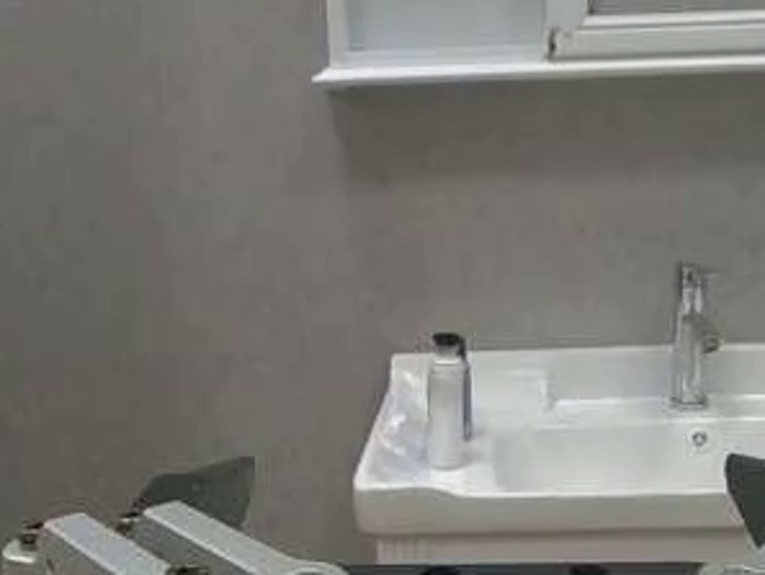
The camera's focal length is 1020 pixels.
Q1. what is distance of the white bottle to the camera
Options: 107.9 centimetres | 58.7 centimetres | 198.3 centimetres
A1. 107.9 centimetres

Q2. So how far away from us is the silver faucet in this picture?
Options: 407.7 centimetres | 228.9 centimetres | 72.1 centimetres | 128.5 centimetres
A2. 128.5 centimetres

